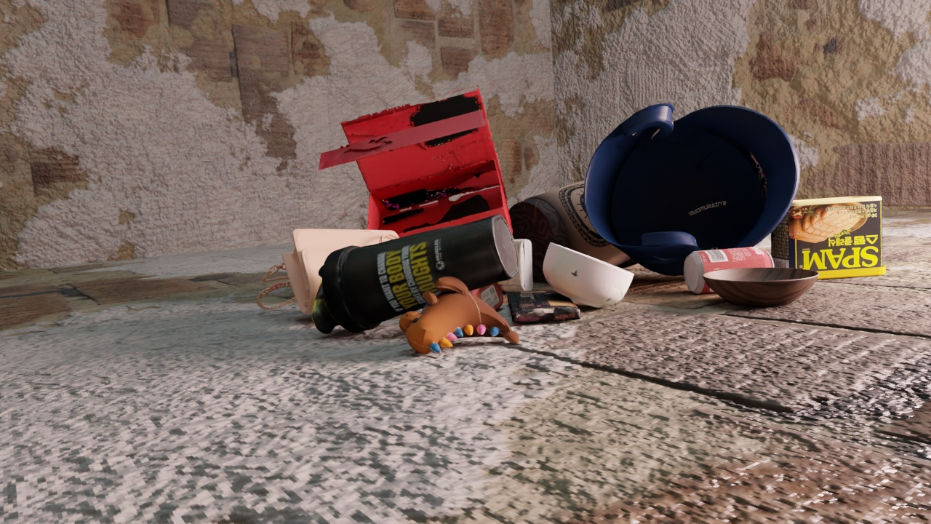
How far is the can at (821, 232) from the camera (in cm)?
91.5
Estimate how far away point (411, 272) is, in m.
0.661
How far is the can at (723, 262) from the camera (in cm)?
83.7
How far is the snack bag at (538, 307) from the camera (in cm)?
78.3
